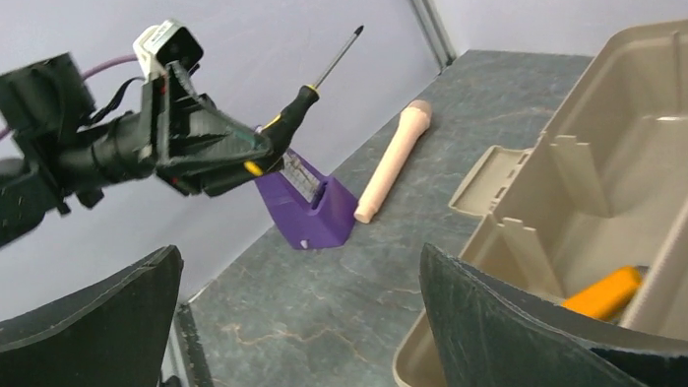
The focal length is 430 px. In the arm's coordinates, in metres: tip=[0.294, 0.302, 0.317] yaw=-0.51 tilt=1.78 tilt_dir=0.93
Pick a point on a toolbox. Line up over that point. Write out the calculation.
Toolbox: at (595, 203)
Where the gripper would land: below the image
Error right in the image ≈ 0.173 m
Error up in the image ≈ 0.224 m
Image right, in the arm's axes = (cos(yaw), sin(yaw)) = (cos(-0.51), sin(-0.51)) = (0.873, -0.488)
Image up, in the arm's axes = (-sin(yaw), cos(yaw)) = (0.488, 0.873)
Move = error right × image right + error up × image up = 0.173 × (0.873, -0.488) + 0.224 × (0.488, 0.873) = (0.260, 0.111) m
Goal = tip + move = (0.294, 0.302) + (0.260, 0.111) = (0.554, 0.413) m
Length of the move = √(0.260² + 0.111²) = 0.283 m
Lined up to begin with (within 0.02 m)? 0.283 ≥ 0.02, so no
